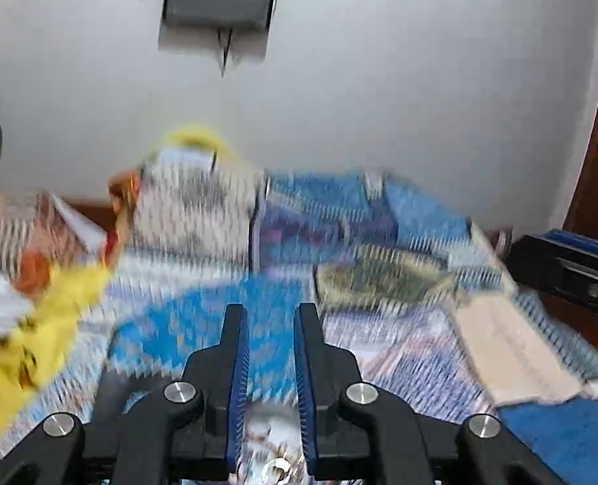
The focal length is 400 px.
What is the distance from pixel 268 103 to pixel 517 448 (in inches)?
61.25

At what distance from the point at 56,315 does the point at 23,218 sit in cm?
56.9

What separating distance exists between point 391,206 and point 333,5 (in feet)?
3.04

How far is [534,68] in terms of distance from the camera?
160.7cm

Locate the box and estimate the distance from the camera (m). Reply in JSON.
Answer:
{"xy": [268, 476], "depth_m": 0.264}

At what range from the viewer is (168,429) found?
0.07 meters

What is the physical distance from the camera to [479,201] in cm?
190.8

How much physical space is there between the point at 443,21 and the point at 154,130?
1302 mm

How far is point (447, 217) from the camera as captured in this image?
92.4 centimetres

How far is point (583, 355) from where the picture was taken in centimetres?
44.2

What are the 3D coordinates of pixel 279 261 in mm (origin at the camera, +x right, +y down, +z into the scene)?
(-35, 34, 729)

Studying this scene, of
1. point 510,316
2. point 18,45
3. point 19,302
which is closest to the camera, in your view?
point 510,316

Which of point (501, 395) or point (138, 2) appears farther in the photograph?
point (138, 2)

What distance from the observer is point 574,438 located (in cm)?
27.4

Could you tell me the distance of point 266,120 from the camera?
1525 millimetres

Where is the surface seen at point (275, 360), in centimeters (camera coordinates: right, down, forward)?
(-2.4, 12.6, 40.8)

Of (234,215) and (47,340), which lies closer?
(47,340)

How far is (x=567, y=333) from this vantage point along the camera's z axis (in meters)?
0.49
